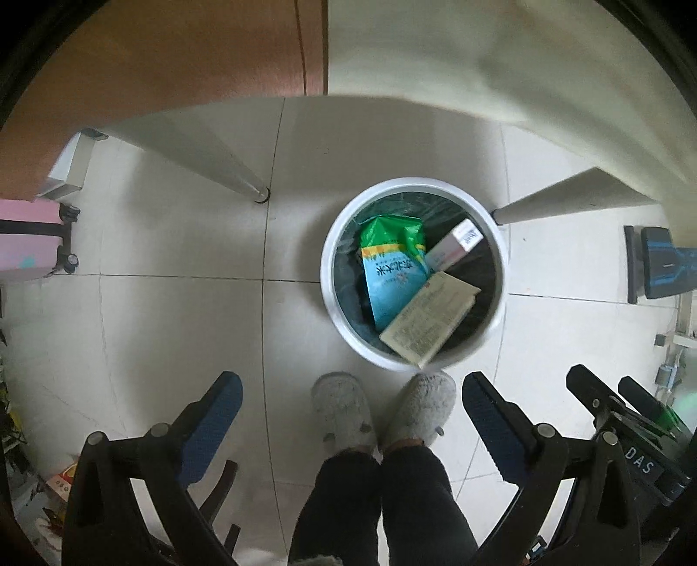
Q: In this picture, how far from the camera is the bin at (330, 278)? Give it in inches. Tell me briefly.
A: About 14 in.
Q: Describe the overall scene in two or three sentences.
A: A round, lined bin holding a few packages stands on a pale tiled floor, seen from above. A person in dark trousers and fuzzy grey footwear stands next to it, and black gripper jaws reach in from the bottom. A wooden surface and a pale cloth hang over the top of the view, with a pink case at the left edge.
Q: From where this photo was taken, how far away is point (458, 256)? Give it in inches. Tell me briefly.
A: That's 14 in.
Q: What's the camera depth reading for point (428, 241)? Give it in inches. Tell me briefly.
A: About 16 in.
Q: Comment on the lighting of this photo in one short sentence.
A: The scene is lit by soft indoor light, with dark shadowy corners.
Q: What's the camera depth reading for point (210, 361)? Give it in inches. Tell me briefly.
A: Point (210, 361) sits about 24 in away.
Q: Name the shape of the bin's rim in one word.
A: Circular
